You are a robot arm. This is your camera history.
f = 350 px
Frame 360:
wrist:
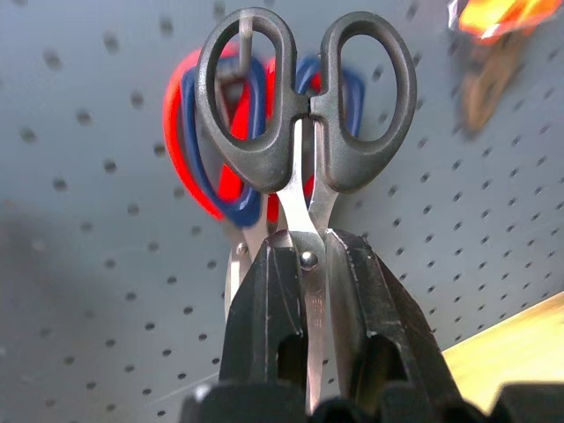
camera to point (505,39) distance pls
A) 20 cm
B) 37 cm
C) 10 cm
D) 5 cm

A) 20 cm

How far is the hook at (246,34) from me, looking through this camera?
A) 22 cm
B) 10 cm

B) 10 cm

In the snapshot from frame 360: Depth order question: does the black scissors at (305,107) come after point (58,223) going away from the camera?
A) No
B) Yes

A) No

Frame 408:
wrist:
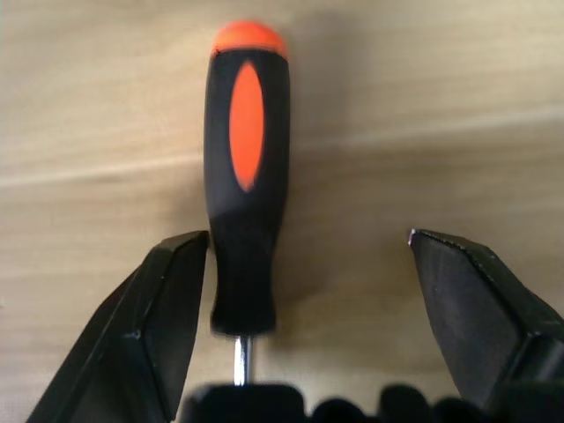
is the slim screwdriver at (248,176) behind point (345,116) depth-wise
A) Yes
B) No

B) No

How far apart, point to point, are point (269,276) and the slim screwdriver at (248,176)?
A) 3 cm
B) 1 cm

A) 3 cm

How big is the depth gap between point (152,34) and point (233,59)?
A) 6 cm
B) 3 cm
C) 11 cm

B) 3 cm

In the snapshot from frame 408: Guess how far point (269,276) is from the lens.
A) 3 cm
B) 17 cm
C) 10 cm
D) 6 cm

C) 10 cm

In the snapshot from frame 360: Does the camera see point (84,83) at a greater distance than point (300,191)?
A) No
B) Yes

B) Yes

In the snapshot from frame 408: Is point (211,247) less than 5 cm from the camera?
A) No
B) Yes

A) No

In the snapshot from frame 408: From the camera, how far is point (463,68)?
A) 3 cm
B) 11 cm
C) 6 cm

B) 11 cm

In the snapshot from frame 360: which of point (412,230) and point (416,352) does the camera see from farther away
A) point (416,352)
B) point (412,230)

B) point (412,230)

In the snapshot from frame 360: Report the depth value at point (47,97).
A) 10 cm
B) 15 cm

B) 15 cm

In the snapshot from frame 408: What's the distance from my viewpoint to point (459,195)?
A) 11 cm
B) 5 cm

A) 11 cm

